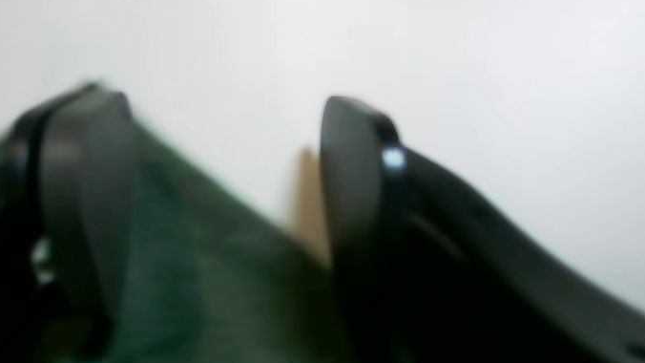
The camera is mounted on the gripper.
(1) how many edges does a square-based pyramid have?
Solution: eight edges
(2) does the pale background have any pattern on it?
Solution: no, it looks plain and smooth with no clear pattern.
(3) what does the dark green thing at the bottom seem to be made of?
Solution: it looks like soft fabric, though it's too blurry to be certain.
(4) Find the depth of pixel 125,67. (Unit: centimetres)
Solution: 13.7 centimeters
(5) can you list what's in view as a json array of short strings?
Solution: ["black gripper fingers", "dark green cloth-like item", "small tan patch", "pale background"]
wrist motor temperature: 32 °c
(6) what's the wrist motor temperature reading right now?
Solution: 32 °c
